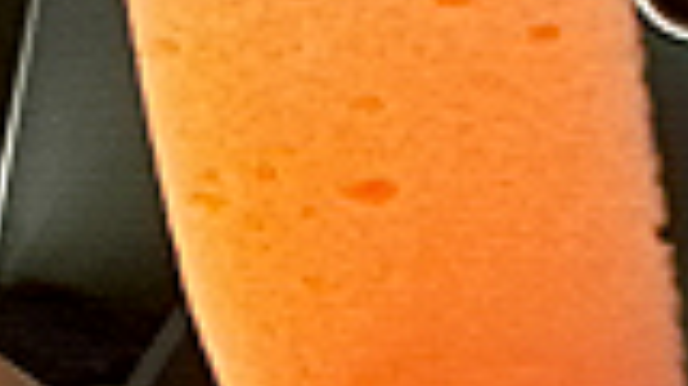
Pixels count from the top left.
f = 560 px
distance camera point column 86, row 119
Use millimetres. Estimated at 324 mm.
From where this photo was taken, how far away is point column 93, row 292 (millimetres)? Depth: 315 mm.
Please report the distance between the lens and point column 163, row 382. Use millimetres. Roughly 225 mm from the viewpoint.
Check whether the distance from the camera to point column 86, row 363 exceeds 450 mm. no
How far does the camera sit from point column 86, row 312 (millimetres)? Roughly 313 mm from the viewpoint.
